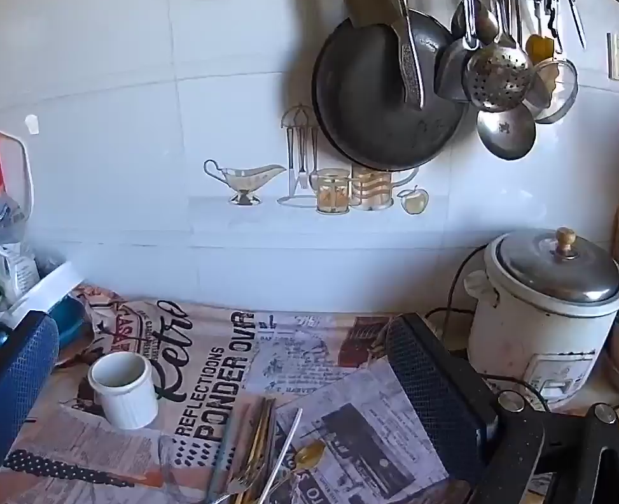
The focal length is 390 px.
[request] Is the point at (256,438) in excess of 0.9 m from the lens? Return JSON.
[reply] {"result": false}
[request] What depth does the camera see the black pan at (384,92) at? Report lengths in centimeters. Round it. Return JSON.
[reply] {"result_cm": 48}
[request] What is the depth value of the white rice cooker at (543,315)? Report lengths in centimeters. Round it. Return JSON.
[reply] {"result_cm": 44}
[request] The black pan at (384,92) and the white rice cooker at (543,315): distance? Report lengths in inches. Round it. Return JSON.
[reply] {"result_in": 14}
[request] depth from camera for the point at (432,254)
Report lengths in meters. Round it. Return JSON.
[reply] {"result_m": 0.67}
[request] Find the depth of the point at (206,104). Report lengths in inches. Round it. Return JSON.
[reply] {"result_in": 22}
